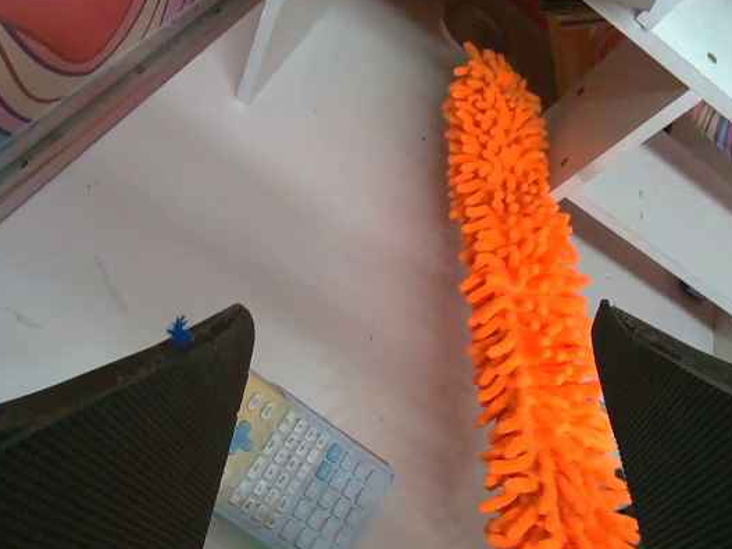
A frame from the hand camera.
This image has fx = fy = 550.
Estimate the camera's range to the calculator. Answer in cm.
33.9
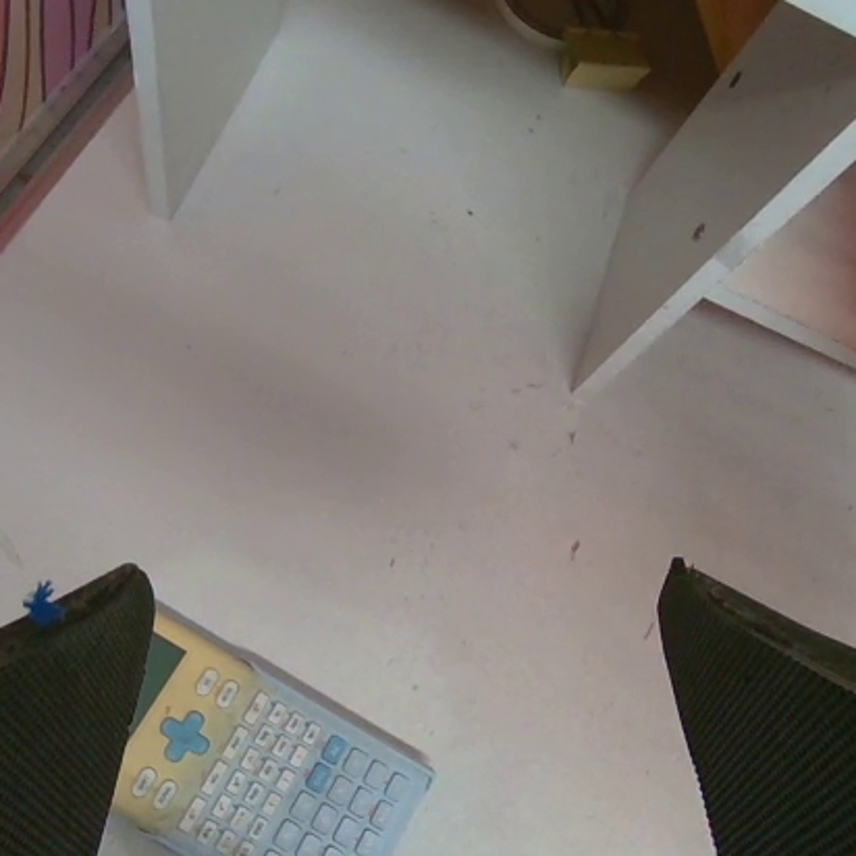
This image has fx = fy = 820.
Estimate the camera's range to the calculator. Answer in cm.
34.2
